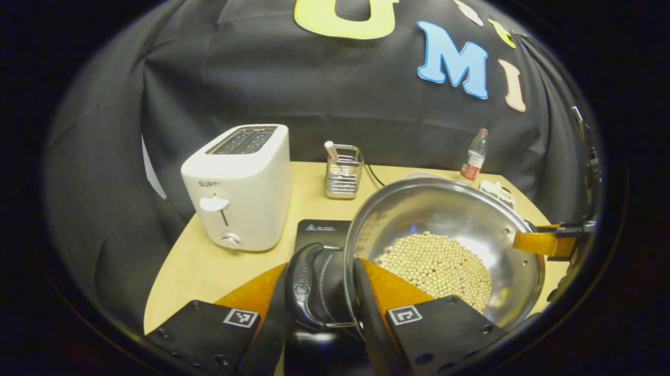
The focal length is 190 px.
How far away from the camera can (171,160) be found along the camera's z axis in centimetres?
46.4

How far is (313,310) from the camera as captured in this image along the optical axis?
0.087 metres

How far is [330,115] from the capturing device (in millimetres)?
515

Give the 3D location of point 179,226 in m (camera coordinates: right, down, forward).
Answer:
(-0.601, 0.181, 0.525)

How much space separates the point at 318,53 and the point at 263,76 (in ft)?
0.558

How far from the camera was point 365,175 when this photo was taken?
55.4cm

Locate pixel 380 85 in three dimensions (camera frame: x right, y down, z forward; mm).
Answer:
(147, -351, 476)

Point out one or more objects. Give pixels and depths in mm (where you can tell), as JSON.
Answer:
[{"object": "white toaster", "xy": [241, 188], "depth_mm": 198}, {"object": "steel pot", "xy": [442, 214], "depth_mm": 250}, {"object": "black induction cooktop", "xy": [320, 233], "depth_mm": 274}, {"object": "wire utensil rack", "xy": [344, 171]}]

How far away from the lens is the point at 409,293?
0.085 metres

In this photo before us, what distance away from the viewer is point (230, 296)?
0.078 meters

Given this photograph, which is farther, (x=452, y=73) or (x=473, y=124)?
(x=473, y=124)

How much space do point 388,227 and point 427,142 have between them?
0.522 meters

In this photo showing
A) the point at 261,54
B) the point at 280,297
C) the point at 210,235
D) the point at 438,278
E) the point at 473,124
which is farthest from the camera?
the point at 473,124

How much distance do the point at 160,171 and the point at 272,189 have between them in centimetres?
61.8

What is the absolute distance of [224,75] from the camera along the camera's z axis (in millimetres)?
363

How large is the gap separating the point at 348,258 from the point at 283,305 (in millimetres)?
67

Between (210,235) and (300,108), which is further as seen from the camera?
(300,108)

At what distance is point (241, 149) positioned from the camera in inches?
9.52
